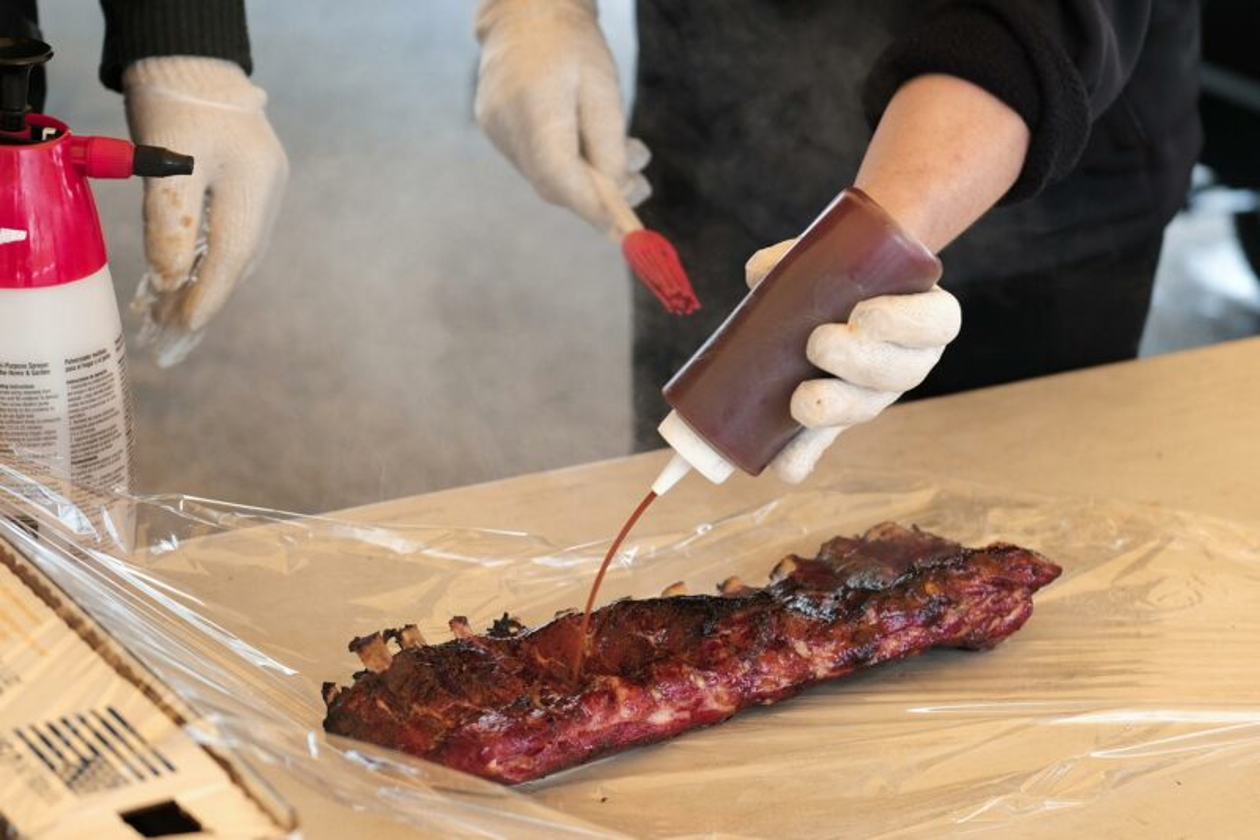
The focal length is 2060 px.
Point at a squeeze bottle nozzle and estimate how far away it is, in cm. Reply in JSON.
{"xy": [689, 456], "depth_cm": 100.6}
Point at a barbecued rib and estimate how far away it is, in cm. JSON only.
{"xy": [678, 656], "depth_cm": 105.4}
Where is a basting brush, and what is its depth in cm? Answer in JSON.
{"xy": [648, 251], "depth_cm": 134.0}
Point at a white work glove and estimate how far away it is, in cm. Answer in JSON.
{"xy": [202, 200], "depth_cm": 127.9}
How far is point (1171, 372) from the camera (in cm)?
143.3
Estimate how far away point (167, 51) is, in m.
1.27
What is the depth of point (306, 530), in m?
1.16
